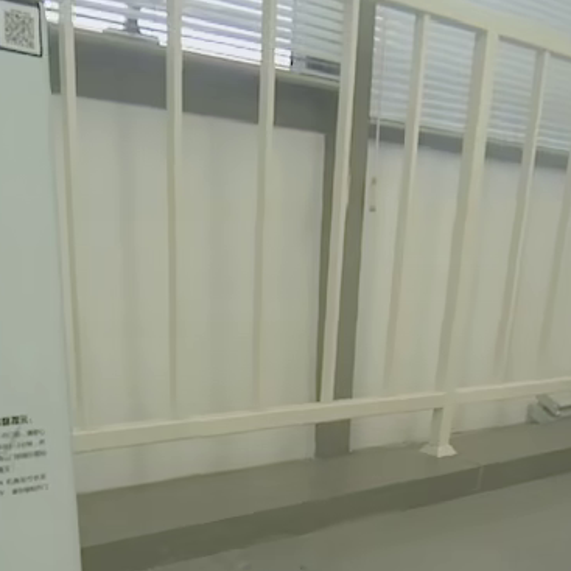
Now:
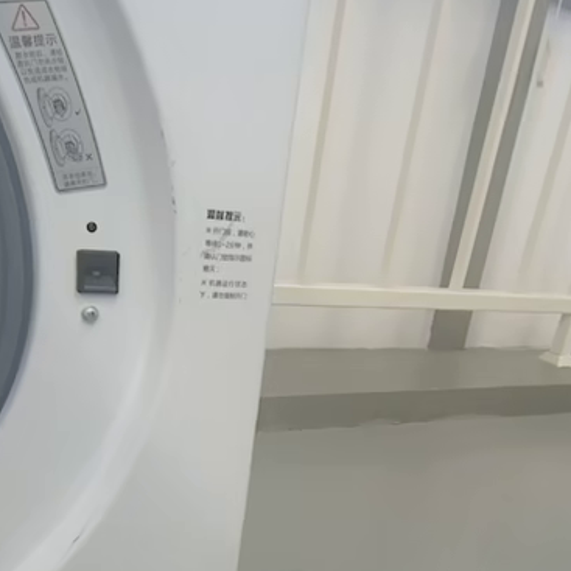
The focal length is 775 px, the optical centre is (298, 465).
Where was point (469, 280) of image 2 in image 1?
[339, 391]
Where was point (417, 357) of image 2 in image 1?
[305, 467]
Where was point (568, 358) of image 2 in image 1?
[446, 448]
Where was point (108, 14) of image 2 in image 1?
out of view
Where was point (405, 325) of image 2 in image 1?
[288, 440]
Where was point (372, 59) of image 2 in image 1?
[211, 207]
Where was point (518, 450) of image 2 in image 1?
[411, 545]
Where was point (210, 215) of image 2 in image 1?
out of view
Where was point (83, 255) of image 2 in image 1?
out of view
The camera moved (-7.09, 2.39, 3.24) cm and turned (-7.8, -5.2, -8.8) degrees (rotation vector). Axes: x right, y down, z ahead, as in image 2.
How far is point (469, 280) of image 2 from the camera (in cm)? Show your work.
Match in image 1: (339, 391)
Lens distortion: small
Corrected for the turn = (339, 391) rotated by (7.8, 5.2, 8.8) degrees = (431, 295)
Shift in x = 431 - 469 = -38 px
Pixels from centre = 431 - 298 = 133 px
Depth = (focal length * move right - pixels from centre * move ahead) / shift = (775 * (-7.09) - 133 * 3.24) / (-38) = (-5494.75 - 430.92) / (-38) = -5925.67 / (-38) = 155.9 cm
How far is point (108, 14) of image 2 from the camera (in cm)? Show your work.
Match in image 1: out of view, so can't triangulate
Depth by eye: about 33.0 cm
